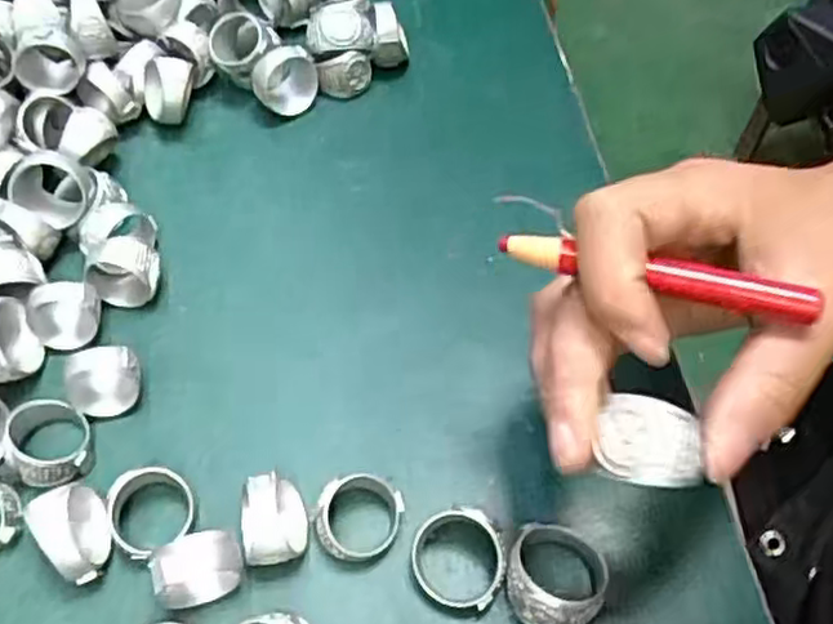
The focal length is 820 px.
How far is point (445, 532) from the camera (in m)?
0.224
